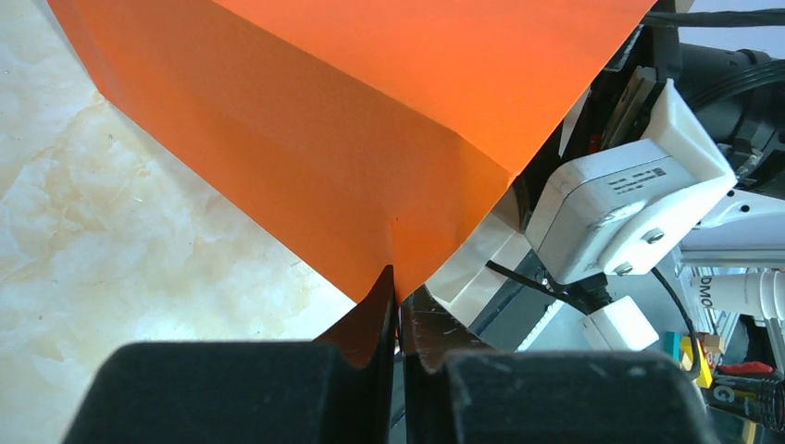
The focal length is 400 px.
Q: What is the forward (approach-axis) distance from the jaw tips to the orange bag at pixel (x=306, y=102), in millimeters? Use a full sentence.
A: Only counting the approach direction, the orange bag is forward of the fingertip plane by 13mm.
Q: Based on this wrist cam shot, is the orange bag left of where the TCP is now? Answer yes or no.
A: yes
